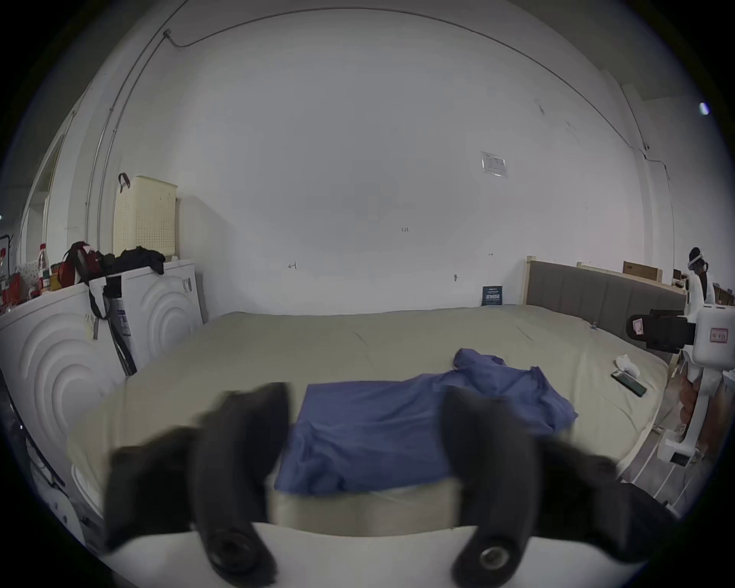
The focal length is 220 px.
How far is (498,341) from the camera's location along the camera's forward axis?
761 mm

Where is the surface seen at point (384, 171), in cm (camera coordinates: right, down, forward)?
(9.5, -71.2, 112.3)

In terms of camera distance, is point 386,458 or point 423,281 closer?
point 386,458

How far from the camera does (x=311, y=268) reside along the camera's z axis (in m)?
1.20

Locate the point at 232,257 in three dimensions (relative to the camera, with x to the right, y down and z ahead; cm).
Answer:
(-80.9, -22.8, 113.0)

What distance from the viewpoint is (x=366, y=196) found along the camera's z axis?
114.4cm

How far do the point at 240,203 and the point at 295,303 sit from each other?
2.281 feet

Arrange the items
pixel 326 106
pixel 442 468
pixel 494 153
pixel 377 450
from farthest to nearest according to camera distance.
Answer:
pixel 494 153, pixel 326 106, pixel 377 450, pixel 442 468

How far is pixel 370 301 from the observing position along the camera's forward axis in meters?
1.27

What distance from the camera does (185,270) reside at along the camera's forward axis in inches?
35.60

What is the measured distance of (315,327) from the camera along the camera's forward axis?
95.8 centimetres

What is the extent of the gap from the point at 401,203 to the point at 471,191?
19.26 inches

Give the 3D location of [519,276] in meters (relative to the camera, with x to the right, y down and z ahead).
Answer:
(1.122, -0.136, 1.354)

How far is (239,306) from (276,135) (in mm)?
1077

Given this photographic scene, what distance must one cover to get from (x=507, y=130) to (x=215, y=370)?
7.248 feet

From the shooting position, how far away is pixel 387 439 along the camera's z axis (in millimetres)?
354

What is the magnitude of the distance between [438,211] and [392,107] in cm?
74.9

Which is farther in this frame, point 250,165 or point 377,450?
point 250,165

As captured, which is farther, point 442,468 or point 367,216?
point 367,216

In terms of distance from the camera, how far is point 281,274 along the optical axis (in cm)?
118.4

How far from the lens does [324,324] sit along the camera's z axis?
3.294 feet

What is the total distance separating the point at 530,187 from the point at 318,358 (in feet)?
5.98

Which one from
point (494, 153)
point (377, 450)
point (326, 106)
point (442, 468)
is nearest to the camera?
point (442, 468)
